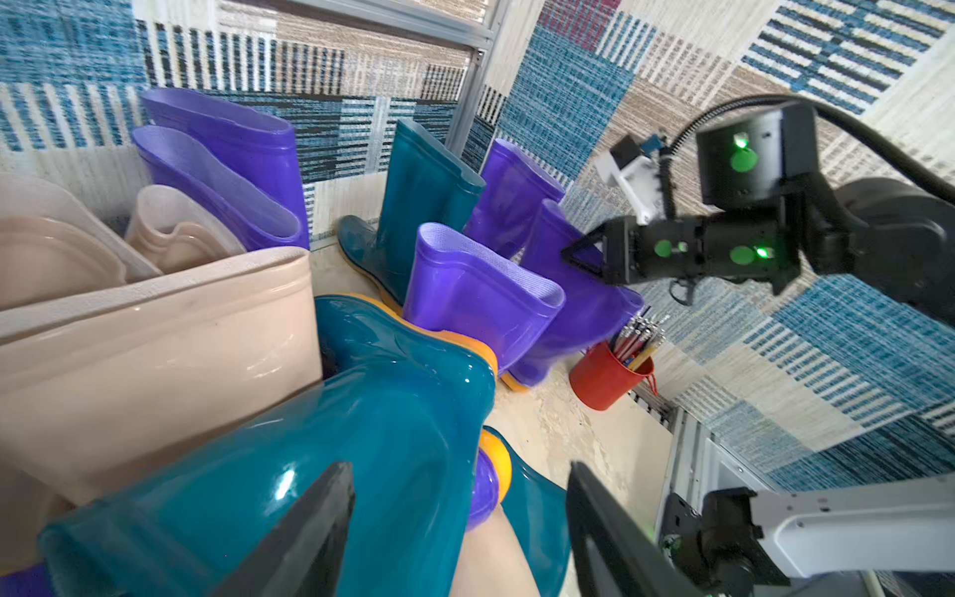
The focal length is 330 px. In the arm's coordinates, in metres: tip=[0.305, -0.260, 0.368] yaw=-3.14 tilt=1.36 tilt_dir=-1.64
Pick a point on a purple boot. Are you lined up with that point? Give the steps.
Purple boot: at (598, 309)
Spot straight below the gripper: (397, 566)
Gap right in the picture ≈ 0.203 m
Gap up in the picture ≈ 0.244 m
Picture right, in the arm's axes = (cos(yaw), sin(yaw)) = (cos(-3.14), sin(-3.14)) = (-1.000, -0.002)
Picture up, in the arm's axes = (-sin(yaw), cos(yaw)) = (0.002, -1.000)
Move = gap right × picture right + gap up × picture up = 0.203 × (-1.000, -0.002) + 0.244 × (0.002, -1.000) = (-0.203, -0.244) m
New position = tip + move = (0.305, -0.260) + (-0.203, -0.244) = (0.102, -0.504) m
Length of the move = √((-0.203)² + (-0.244)²) = 0.317 m
Lined up (within 0.02 m)? 0.317 ≥ 0.02, so no
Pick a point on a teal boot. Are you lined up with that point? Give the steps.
Teal boot: at (432, 189)
Spot straight below the gripper: (397, 566)
Gap right in the picture ≈ -0.006 m, after correcting for the viewing angle (in raw pixels, the point is right of the landing spot)
Gap up in the picture ≈ 0.417 m
Picture right, in the arm's axes = (cos(yaw), sin(yaw)) = (cos(-3.14), sin(-3.14)) = (-1.000, -0.002)
Picture up, in the arm's axes = (-sin(yaw), cos(yaw)) = (0.002, -1.000)
Move = gap right × picture right + gap up × picture up = -0.006 × (-1.000, -0.002) + 0.417 × (0.002, -1.000) = (0.007, -0.417) m
New position = tip + move = (0.305, -0.260) + (0.007, -0.417) = (0.312, -0.677) m
Length of the move = √(0.007² + (-0.417)²) = 0.417 m
Lined up (within 0.02 m)? 0.417 ≥ 0.02, so no
